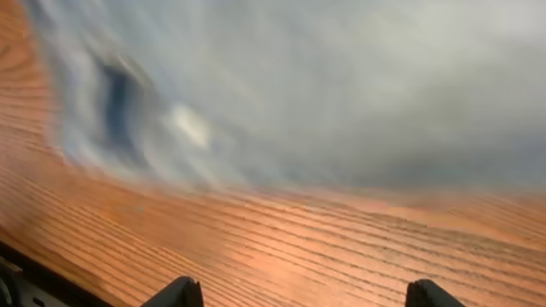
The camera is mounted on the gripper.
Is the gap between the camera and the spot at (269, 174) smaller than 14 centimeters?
no
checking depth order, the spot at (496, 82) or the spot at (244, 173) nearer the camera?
the spot at (496, 82)
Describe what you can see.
I see a blurry, pale grey-blue item that looks like cloth above a brown wood-grain surface, with two dark gripper tips at the bottom edge.
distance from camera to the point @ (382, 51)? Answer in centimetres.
roughly 26.4 centimeters
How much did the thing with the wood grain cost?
I can't tell its price from a photo.
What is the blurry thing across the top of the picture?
It looks like a piece of light greyish-blue fabric.
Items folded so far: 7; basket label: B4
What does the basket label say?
It says B4.
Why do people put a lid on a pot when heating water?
A lid keeps the heat in, so the water boils sooner.
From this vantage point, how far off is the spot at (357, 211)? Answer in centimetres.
roughly 28.9 centimeters
